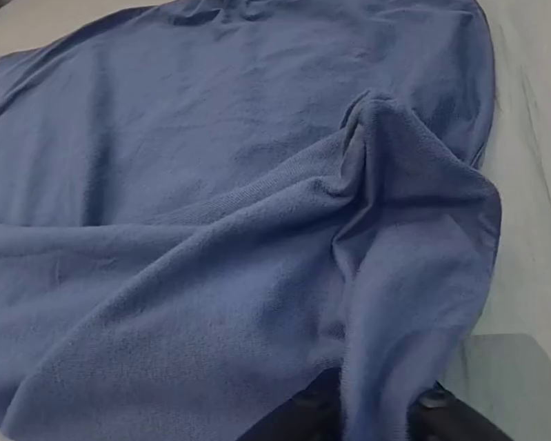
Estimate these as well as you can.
**Check the photo: how much farther is the surface at (329, 128) than the surface at (532, 339) in cm?**
7.2 cm more distance.

**Roughly how much farther back than the surface at (136, 380) is the surface at (501, 45) in cm?**
About 6.9 cm further away.

**Which is farther out, the surface at (502, 292) or the surface at (203, 160)?**
The surface at (203, 160), by depth.

**Is the surface at (222, 324) in excess of 5.7 cm from the lens?**
Yes.

